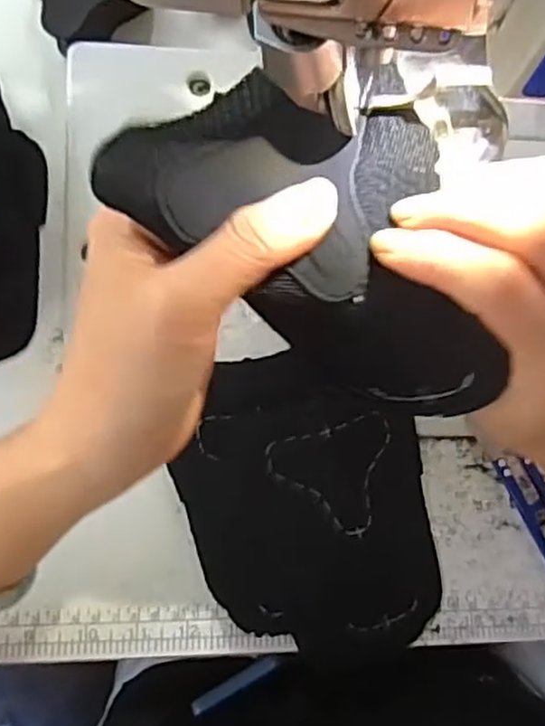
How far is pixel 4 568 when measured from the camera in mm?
260

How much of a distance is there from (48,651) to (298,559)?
13.8cm

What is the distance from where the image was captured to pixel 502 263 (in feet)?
0.63

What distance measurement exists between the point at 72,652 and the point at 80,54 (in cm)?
32.8

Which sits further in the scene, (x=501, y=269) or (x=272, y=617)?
(x=272, y=617)

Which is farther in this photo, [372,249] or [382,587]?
[382,587]

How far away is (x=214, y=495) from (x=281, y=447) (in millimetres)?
44

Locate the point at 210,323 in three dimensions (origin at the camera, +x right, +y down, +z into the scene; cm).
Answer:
(-1.8, -1.1, 21.4)

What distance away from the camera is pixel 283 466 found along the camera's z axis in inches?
14.36

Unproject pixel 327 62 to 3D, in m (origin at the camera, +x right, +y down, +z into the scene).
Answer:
(0.016, -0.081, 0.197)

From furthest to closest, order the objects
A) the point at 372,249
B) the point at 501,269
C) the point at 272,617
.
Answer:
1. the point at 272,617
2. the point at 372,249
3. the point at 501,269

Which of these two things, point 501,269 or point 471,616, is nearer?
point 501,269

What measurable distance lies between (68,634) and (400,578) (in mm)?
177

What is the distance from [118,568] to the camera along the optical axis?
365mm

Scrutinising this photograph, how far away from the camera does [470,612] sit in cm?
36.0

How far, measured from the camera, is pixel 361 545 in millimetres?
357

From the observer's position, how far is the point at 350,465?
367mm

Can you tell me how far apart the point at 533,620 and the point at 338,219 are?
264 millimetres

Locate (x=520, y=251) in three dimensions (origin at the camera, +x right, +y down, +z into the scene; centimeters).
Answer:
(7.1, -3.1, 19.4)

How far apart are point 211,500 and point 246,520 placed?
0.02 metres

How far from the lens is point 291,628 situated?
34.7cm

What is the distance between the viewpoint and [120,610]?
1.185ft

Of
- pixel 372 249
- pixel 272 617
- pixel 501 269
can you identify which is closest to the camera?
pixel 501 269
